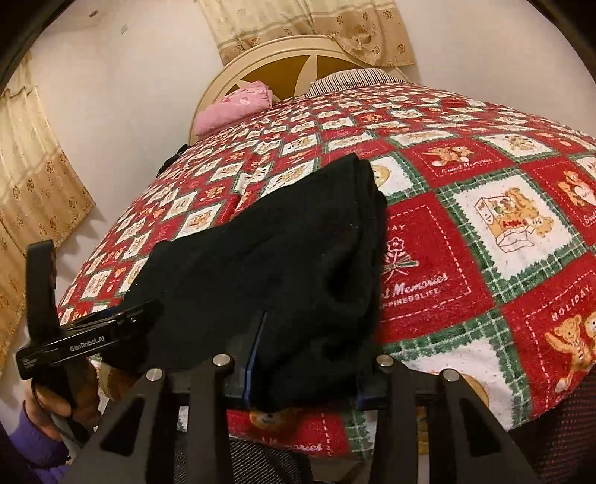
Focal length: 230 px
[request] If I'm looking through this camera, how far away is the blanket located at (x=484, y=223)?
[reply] 11cm
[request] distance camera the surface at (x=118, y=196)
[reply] 143cm
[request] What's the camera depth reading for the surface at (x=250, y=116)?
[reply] 125cm
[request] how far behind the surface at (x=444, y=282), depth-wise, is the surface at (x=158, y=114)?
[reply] 143cm
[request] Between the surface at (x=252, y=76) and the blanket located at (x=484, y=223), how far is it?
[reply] 192cm
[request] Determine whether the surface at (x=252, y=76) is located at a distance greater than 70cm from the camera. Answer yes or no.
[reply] yes
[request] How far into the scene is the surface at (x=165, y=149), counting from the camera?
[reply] 178cm
